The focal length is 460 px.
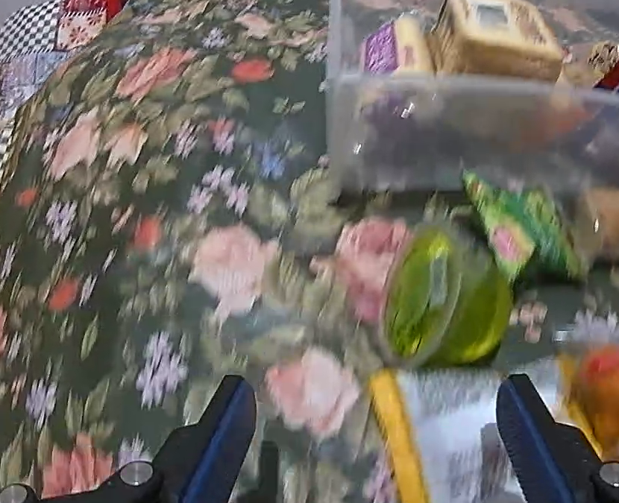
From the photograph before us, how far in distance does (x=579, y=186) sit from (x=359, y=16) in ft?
0.615

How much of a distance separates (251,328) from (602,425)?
14.3cm

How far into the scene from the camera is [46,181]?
0.924 feet

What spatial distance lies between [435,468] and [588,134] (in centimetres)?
16.8

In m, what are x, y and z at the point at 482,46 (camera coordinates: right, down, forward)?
(0.077, -0.097, 0.187)

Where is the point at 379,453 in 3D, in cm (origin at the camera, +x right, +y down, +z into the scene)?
(2.3, 7.2, 15.0)

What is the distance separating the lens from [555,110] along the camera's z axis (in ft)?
0.575

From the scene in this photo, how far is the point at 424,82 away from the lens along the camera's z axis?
17.0 centimetres

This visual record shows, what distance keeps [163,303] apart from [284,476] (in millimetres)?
89

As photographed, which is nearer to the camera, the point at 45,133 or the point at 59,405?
the point at 59,405

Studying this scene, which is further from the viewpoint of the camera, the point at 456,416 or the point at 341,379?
the point at 341,379

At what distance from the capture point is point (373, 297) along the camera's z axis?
19.3 cm

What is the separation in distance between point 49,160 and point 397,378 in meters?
0.287

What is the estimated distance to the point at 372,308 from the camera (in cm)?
19.1

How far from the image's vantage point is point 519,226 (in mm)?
176

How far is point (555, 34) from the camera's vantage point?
0.923ft

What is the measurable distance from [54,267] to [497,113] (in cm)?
24.6

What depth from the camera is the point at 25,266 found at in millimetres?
252

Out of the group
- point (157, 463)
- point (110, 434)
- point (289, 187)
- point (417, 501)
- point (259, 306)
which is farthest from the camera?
point (289, 187)

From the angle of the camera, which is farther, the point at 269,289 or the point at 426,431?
the point at 269,289

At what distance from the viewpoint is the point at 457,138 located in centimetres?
19.6

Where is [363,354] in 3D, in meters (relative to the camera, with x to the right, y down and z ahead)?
(0.021, 0.041, 0.177)

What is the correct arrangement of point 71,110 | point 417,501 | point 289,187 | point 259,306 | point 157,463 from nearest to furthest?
point 157,463 → point 417,501 → point 259,306 → point 289,187 → point 71,110
